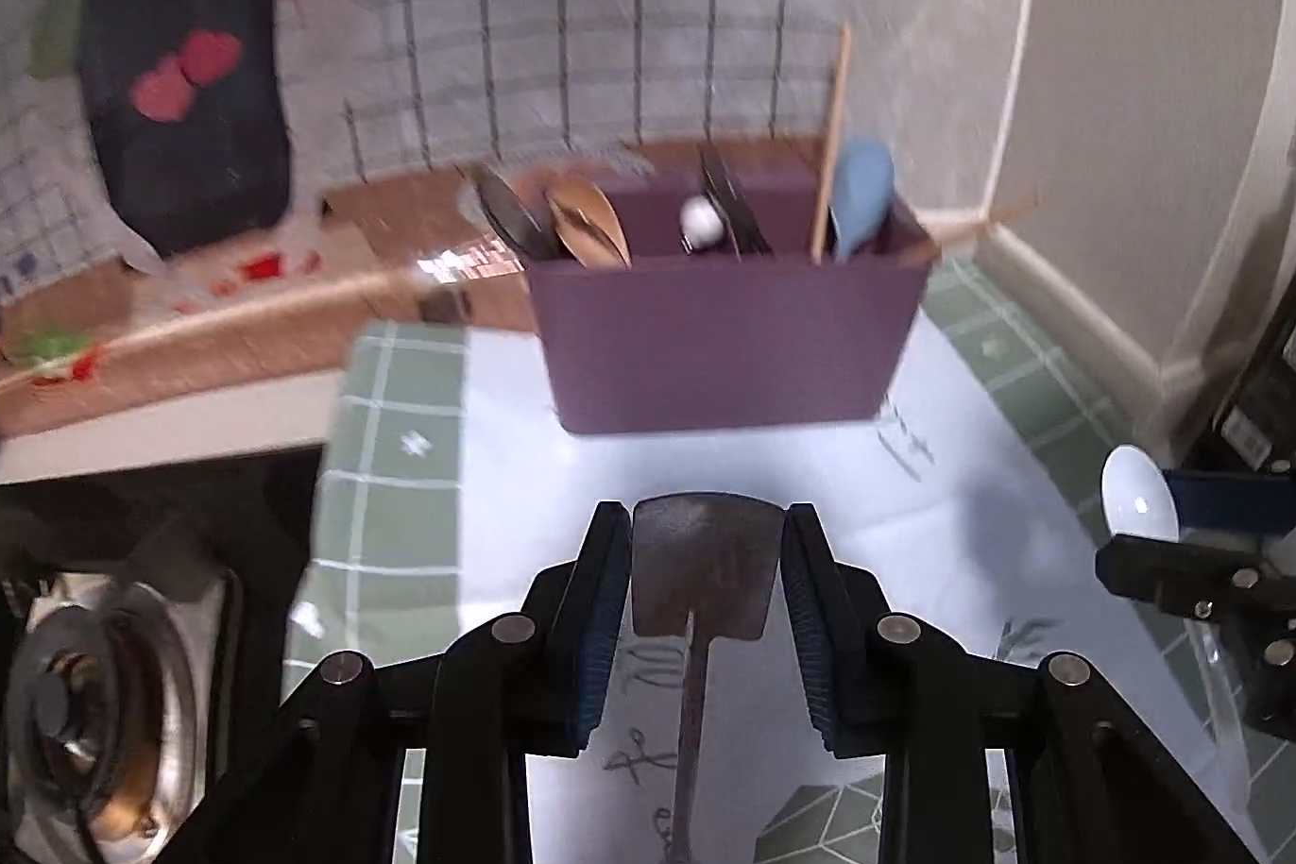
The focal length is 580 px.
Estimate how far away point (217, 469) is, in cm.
25.2
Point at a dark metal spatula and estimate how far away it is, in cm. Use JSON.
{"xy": [702, 551], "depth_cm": 13.2}
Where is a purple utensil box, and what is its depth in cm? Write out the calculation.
Position in the image: (665, 343)
Endpoints: (533, 307), (924, 289)
Size in the image = √((924 − 533)² + (307 − 289)²) = 391 px
Physical size ≈ 17.8 cm
Depth = focal length × physical size ÷ size in the image = 580 × 17.8 ÷ 391 = 26.4 cm
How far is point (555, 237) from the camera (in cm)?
26.7
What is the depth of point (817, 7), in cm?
28.5
